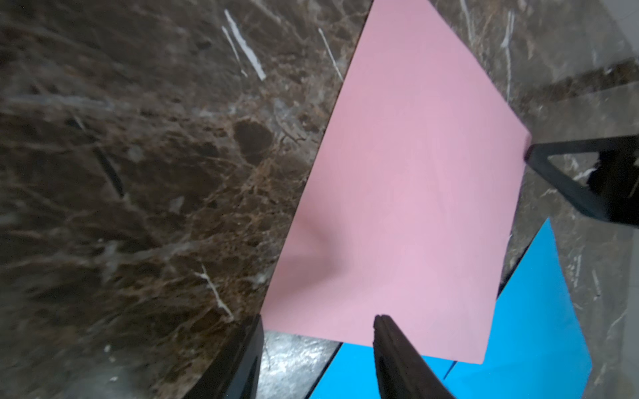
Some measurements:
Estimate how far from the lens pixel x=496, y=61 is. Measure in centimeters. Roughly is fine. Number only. 17
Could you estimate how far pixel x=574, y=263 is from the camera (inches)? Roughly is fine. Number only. 10
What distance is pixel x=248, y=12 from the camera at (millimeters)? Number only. 91
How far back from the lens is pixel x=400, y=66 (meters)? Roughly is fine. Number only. 0.13
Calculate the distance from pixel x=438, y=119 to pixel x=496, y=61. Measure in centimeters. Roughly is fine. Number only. 8
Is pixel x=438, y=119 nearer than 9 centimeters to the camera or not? nope
